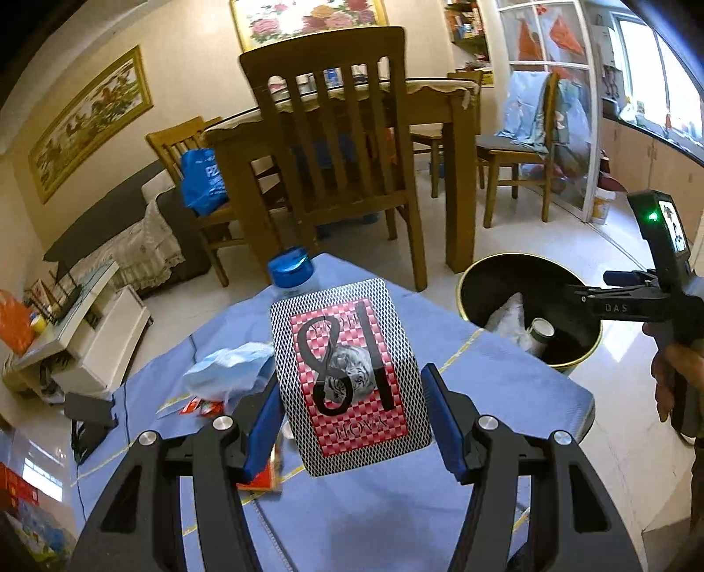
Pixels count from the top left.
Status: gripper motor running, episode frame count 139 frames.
Tell me how far into the scene the bin at <467, 281> sits, measured from the camera. In cm, please. Digits only.
40.6
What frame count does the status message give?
The status message gives a count of 139 frames.
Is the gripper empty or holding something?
Holding something
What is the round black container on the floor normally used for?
Holding rubbish
Tell me the distance from the camera to the playing card at <348, 379>. In cm, please. Digits only.
10.1
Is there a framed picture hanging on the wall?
Yes, there is.
Which is nearer to us in this shot, the spot at <225, 369> or the spot at <258, 401>?
spot at <258, 401>
How far away from the viewer does the cloth at <506, 383> sit (cm)? Digits only.
22.6
